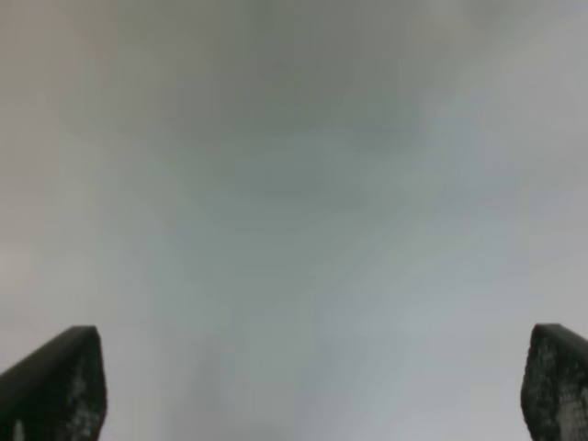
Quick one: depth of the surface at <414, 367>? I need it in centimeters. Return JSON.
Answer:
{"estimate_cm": 22.1}
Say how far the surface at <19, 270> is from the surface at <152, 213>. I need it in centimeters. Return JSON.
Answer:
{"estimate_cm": 6.6}
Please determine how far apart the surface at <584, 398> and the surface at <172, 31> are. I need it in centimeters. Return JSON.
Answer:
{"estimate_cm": 18.6}
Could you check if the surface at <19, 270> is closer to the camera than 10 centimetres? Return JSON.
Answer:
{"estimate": false}
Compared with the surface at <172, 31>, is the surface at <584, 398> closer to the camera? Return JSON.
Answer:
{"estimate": true}
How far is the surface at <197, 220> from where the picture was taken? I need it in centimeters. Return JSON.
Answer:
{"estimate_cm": 22.6}
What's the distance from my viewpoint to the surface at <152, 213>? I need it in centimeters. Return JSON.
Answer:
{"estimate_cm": 22.8}
